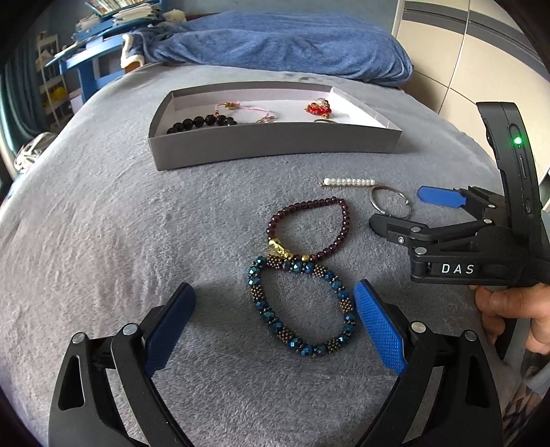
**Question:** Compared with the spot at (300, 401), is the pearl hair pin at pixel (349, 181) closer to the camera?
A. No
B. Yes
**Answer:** A. No

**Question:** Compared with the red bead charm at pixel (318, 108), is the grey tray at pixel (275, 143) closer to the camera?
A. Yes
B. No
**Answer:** A. Yes

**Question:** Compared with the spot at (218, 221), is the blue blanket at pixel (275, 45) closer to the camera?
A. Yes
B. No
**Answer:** B. No

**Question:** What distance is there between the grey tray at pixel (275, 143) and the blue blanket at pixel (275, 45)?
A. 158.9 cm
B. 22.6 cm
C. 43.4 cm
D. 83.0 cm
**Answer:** D. 83.0 cm

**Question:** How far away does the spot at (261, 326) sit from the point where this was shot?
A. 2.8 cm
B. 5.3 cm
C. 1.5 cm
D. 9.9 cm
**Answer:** D. 9.9 cm

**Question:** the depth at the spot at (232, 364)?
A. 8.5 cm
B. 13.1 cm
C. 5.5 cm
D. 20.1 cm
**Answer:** A. 8.5 cm

